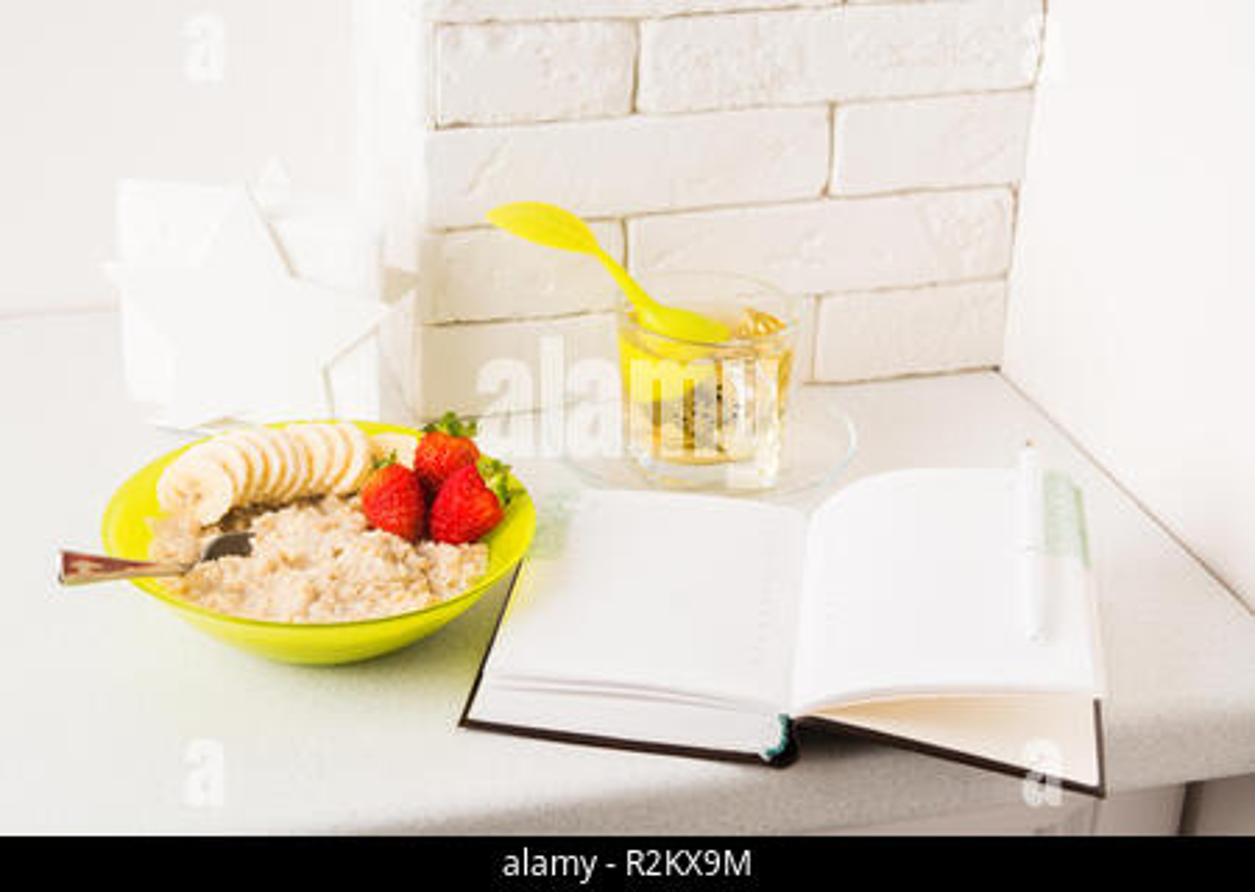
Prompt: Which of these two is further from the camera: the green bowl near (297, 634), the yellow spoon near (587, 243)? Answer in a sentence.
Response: Comparing the green bowl near (297, 634) with the yellow spoon near (587, 243), the object at greater depth is the yellow spoon.

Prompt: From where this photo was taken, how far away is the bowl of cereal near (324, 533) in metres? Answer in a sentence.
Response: The camera is separated from the bowl of cereal near (324, 533) by 0.956 meters.

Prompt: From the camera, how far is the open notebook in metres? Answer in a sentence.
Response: Measured from the camera, the open notebook is 0.921 meters away.

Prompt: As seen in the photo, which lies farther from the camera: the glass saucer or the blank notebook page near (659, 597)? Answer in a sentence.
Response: Comparing how far the glass saucer and the blank notebook page near (659, 597) are from the camera, the farther is the glass saucer.

